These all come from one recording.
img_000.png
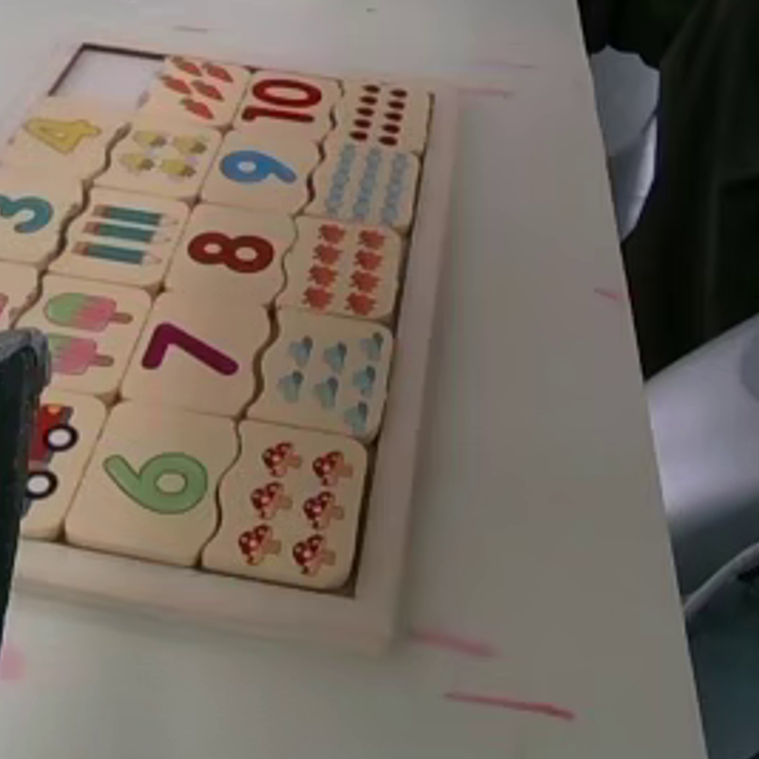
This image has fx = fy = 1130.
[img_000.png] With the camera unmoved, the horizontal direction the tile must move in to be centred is right.
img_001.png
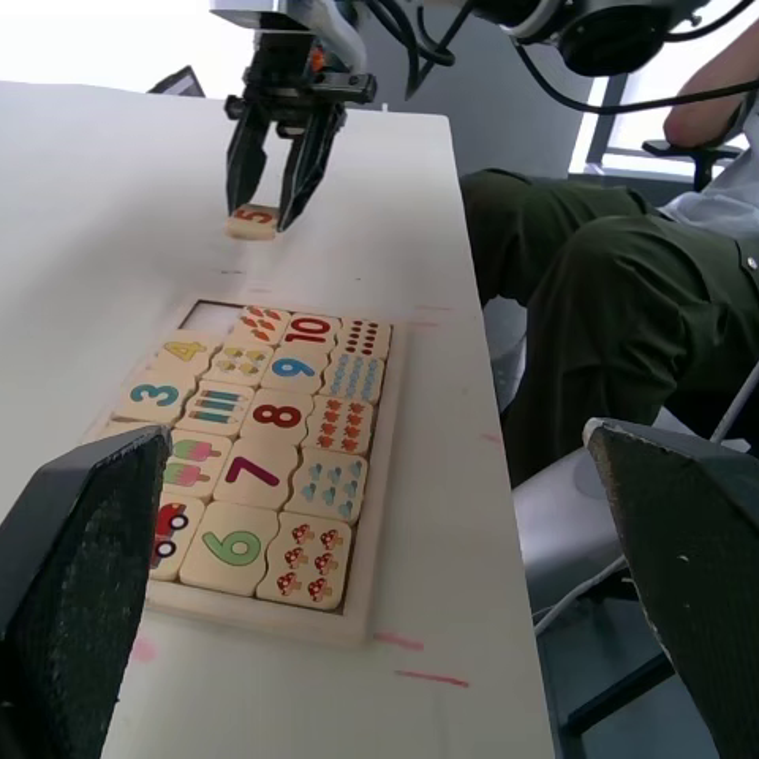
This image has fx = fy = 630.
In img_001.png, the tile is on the left.
